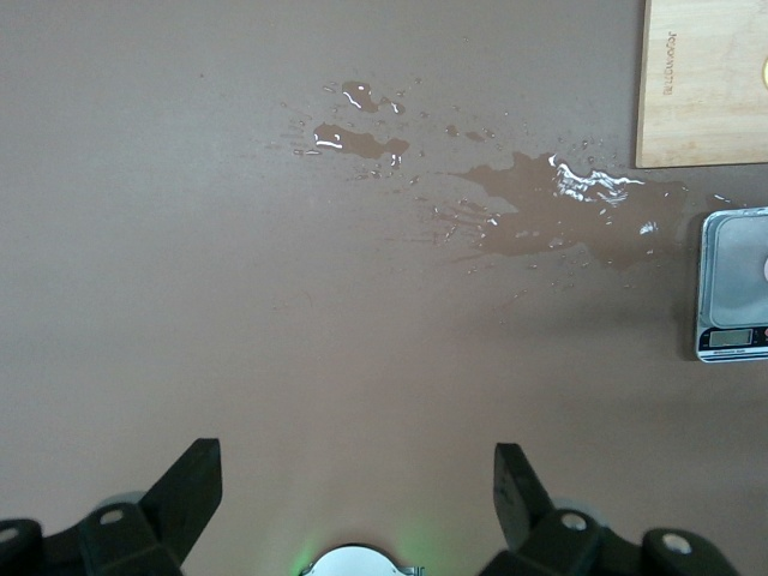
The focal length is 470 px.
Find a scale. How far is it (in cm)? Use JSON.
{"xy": [732, 318], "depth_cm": 59.5}
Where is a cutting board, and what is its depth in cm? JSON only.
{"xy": [702, 114], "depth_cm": 56.7}
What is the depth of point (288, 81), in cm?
57.9
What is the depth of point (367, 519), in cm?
71.0
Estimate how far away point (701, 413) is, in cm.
66.4
